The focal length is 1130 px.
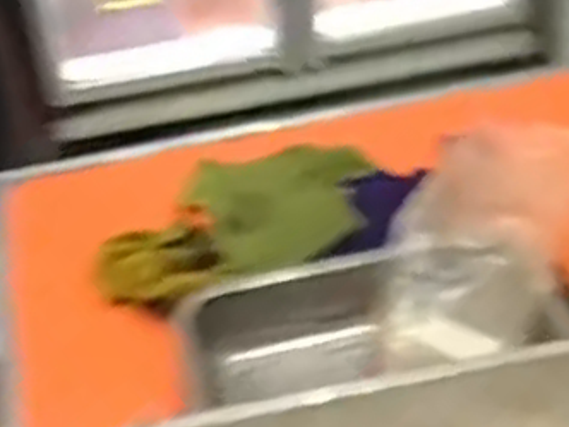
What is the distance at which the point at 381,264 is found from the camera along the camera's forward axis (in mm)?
1011

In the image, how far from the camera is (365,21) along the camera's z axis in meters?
2.555

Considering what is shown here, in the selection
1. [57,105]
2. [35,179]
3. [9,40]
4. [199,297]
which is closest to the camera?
[199,297]

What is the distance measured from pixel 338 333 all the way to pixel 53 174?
1.386 feet

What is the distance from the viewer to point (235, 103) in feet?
8.673

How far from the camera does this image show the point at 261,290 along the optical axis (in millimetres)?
1012

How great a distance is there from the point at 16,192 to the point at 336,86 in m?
1.515

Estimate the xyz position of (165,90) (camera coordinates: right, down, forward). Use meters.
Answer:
(-0.276, -0.287, 2.623)

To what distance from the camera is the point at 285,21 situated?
2.558 m

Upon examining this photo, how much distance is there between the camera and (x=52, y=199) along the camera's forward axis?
1.250 meters

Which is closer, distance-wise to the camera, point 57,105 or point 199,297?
point 199,297

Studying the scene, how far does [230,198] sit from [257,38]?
1502 millimetres

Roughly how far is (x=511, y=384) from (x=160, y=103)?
1.939m

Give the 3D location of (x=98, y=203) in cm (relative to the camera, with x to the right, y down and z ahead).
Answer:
(-20.7, -1.2, 126.9)

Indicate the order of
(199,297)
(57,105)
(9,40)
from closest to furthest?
(199,297) → (9,40) → (57,105)

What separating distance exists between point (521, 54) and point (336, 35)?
425 mm

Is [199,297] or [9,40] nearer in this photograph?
[199,297]

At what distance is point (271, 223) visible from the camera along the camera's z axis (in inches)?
43.54

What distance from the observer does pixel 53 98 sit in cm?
253.9

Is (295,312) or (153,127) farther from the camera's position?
(153,127)

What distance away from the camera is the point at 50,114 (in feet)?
8.400

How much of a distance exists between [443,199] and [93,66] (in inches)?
63.79

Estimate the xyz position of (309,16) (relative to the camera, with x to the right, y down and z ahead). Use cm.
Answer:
(5.7, -45.0, 255.2)
